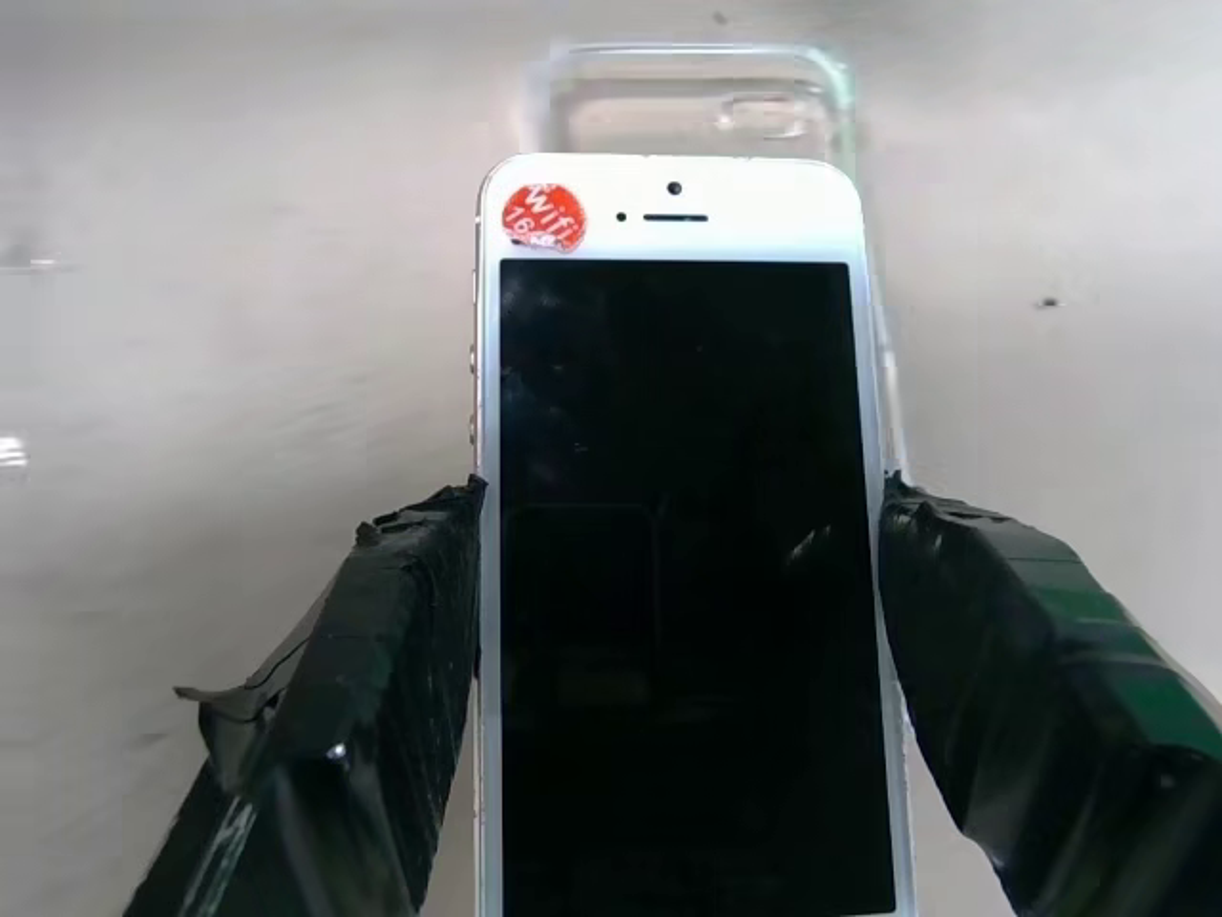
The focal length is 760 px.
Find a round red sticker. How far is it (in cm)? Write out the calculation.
Position in the image: (541, 216)
Edges: (503, 216), (585, 216)
Apparent size = 585 - 503 = 82 px
True size ≈ 1.2 cm
Depth = focal length · true size / apparent size = 760 · 1.2 / 82 = 11.1 cm
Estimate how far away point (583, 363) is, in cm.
10.4
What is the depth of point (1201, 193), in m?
0.151
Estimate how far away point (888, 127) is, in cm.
14.4
